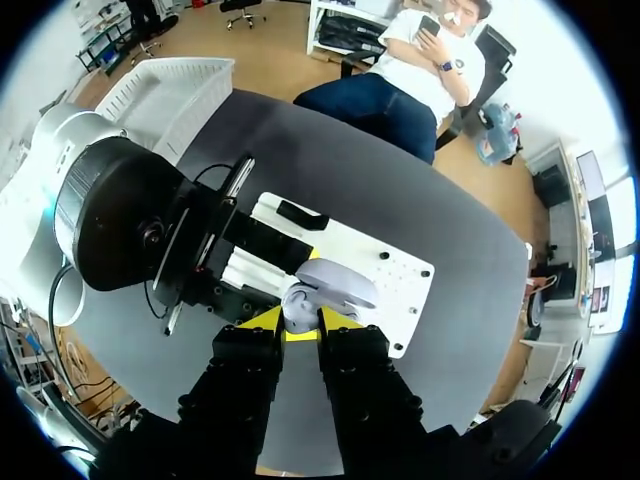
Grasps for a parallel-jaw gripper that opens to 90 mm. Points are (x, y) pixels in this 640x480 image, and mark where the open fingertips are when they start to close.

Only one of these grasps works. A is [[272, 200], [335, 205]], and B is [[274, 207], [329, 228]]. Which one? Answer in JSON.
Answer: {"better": "B", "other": "slips"}

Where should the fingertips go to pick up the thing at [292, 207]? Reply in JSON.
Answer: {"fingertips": [[294, 233], [307, 206]]}

